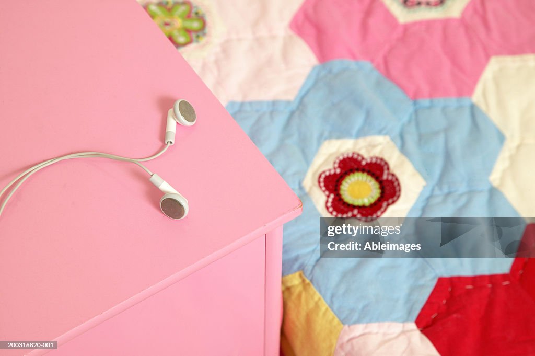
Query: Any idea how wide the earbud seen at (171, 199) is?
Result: 1.4 centimetres
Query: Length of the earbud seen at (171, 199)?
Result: 3.1 centimetres
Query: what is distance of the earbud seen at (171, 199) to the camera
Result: 40.6 centimetres
